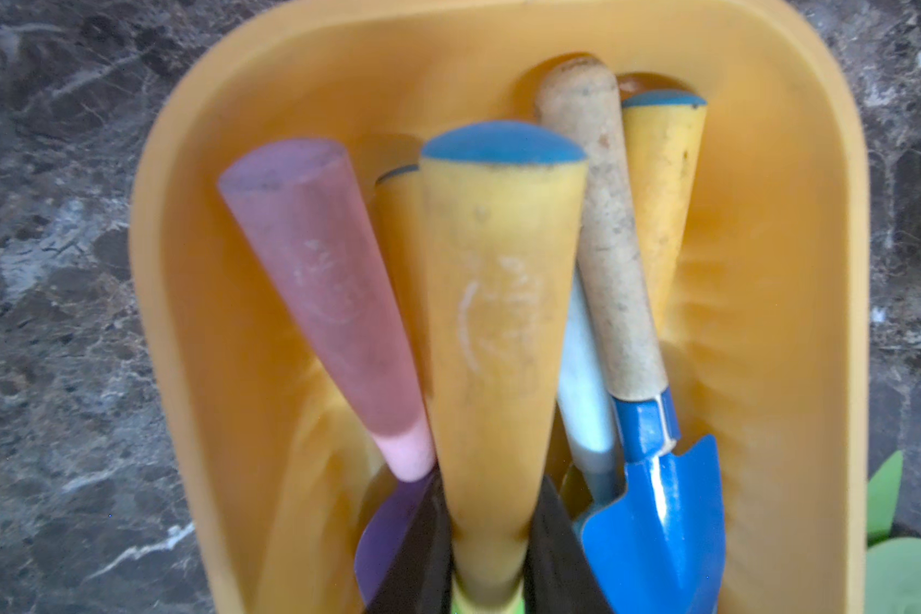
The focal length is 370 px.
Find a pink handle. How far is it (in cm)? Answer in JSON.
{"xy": [289, 190], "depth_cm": 7.2}
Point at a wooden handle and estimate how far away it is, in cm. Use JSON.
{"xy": [579, 103], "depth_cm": 9.1}
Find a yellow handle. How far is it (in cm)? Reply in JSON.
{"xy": [663, 115], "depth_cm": 9.8}
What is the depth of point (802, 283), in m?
0.100
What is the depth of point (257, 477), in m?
0.095
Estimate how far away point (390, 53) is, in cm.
8.5
